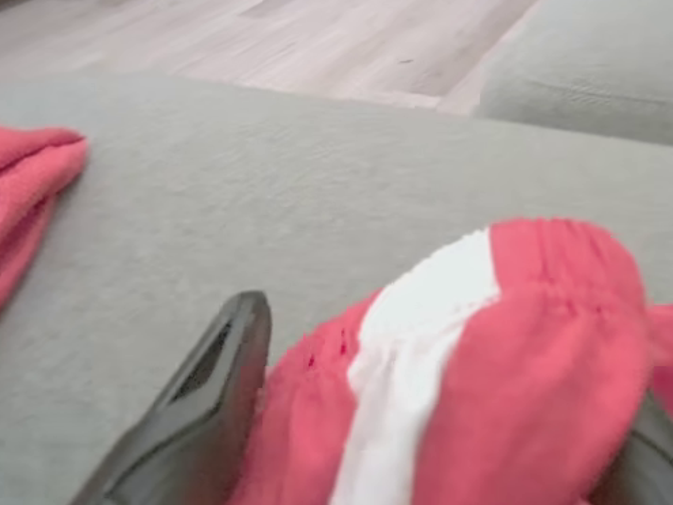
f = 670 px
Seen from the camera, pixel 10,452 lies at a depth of 8.8 inches.
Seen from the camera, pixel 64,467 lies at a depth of 8.4 inches.
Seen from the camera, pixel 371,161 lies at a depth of 13.7 inches.
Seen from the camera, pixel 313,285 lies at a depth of 10.4 inches.
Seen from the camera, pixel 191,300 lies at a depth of 10.6 inches.
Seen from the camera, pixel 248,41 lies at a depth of 64.1 inches.
